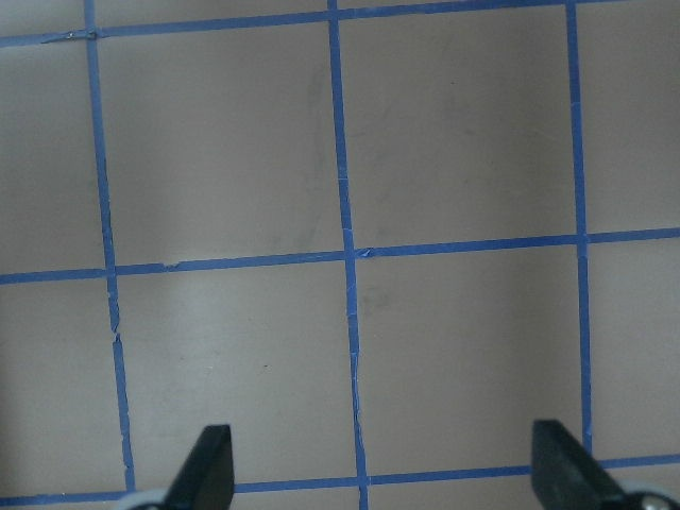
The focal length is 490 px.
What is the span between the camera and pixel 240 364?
19.98 inches

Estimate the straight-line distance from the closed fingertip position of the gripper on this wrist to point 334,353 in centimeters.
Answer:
35.0

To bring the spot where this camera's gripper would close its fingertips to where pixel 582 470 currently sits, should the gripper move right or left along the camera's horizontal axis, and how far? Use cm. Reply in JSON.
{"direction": "right", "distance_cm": 4.5}

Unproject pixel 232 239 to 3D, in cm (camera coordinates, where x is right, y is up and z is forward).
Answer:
(-11.1, 1.7, 50.2)

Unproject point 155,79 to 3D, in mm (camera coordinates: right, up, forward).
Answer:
(-186, 178, 494)

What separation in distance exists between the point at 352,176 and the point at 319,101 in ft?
0.269

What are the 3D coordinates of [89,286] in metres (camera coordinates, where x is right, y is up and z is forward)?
(-0.257, -0.030, 0.503)

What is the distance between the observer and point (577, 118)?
49.5 centimetres

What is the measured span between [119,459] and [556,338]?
1.536 feet

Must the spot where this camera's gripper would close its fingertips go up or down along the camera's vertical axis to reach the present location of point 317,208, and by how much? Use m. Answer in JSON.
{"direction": "up", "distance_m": 0.106}

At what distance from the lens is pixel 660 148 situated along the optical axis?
1.627 feet

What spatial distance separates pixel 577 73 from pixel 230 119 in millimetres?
351

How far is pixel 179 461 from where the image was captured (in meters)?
0.511

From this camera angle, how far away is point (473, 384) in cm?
50.8

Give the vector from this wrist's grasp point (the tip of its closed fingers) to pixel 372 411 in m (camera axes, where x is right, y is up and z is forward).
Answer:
(0.019, -0.102, 0.349)

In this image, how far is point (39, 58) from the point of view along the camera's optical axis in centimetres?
49.3

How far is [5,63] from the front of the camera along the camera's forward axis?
493 millimetres

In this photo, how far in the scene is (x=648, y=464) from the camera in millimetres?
511

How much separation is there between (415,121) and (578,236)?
20.2 cm

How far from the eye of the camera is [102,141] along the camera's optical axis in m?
0.497

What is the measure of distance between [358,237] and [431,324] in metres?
0.117
